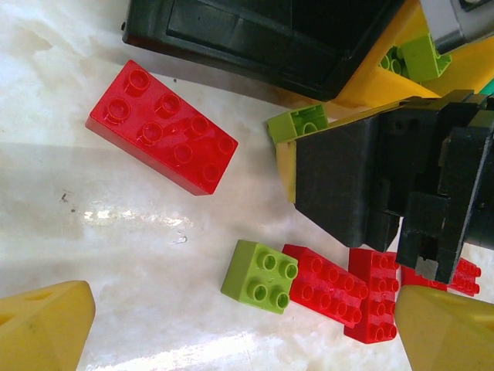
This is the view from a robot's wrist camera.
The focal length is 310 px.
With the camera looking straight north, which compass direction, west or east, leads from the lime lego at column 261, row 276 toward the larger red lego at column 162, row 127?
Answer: west
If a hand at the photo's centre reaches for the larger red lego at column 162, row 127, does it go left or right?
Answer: left
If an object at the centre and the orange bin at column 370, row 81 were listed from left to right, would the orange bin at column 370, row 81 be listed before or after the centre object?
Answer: after
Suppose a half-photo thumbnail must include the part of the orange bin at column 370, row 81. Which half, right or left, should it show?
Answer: right
